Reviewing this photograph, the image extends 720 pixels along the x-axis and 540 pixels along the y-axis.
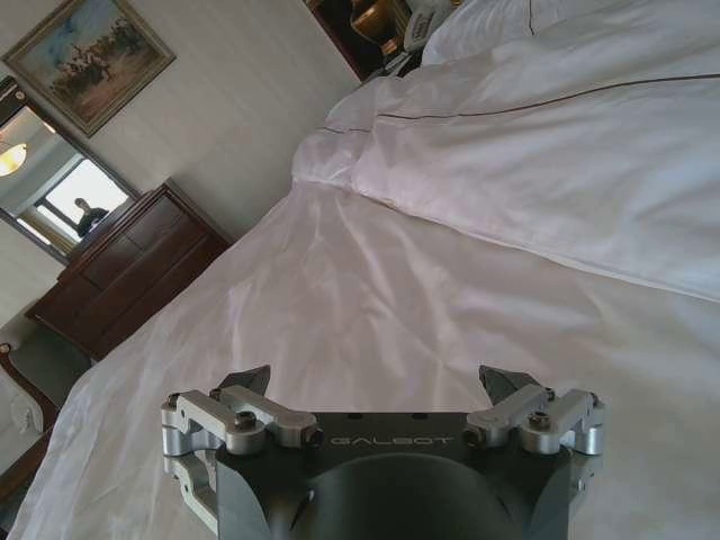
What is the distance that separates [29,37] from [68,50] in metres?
0.195

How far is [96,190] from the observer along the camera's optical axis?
2919 mm

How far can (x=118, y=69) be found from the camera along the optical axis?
9.162 ft

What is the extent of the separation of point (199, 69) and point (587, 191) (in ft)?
10.290

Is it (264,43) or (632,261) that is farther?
(264,43)

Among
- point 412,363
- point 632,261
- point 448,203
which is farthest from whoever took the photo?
point 448,203

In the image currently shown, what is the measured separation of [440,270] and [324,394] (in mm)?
207

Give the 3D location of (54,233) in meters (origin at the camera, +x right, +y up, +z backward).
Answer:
(-2.004, 0.265, -2.905)

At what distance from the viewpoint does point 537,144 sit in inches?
18.36

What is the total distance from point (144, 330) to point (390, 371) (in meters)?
1.099

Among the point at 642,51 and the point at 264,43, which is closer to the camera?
the point at 642,51

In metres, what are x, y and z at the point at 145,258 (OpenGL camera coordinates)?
(-1.307, 0.093, -2.731)

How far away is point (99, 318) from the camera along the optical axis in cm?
273.7

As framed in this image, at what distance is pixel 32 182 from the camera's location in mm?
2783

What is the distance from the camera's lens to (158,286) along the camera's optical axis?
2.801 meters

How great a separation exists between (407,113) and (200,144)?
8.563 feet

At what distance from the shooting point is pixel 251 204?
3307 millimetres

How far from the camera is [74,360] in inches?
115.65

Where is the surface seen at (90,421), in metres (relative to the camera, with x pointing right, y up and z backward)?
(-0.630, -0.353, -1.038)

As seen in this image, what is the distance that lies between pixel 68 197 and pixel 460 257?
3.122m

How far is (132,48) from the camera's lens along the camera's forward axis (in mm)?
2786

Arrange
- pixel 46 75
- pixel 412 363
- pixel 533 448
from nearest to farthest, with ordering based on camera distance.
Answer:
pixel 533 448
pixel 412 363
pixel 46 75

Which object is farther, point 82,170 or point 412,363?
point 82,170
